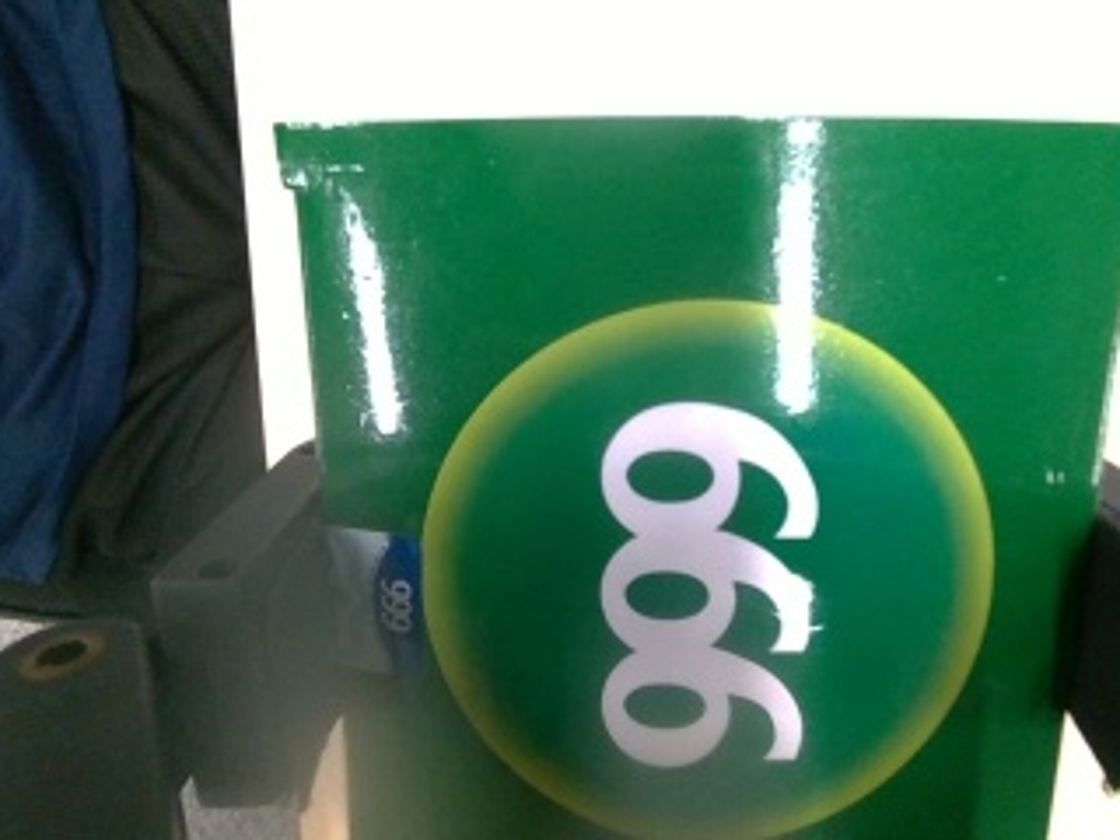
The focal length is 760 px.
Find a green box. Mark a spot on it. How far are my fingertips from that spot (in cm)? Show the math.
Where the fingertips would meet: pixel (667, 463), depth ≈ 11.2 cm
Green box: pixel (708, 351), depth ≈ 6.9 cm
Forward = object depth - fingertip depth = 6.9 - 11.2 = -4.3 cm
Right of the fingertips ≈ 0.0 cm
Down from the fingertips ≈ -1.3 cm
Straight-line distance = sqrt(forward^2 + right^2 + down^2) = sqrt((-4.3)^2 + 0.0^2 + (-1.3)^2) = 4.5 cm
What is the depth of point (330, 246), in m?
0.069
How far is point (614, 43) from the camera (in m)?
0.291
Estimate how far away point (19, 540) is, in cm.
37.3
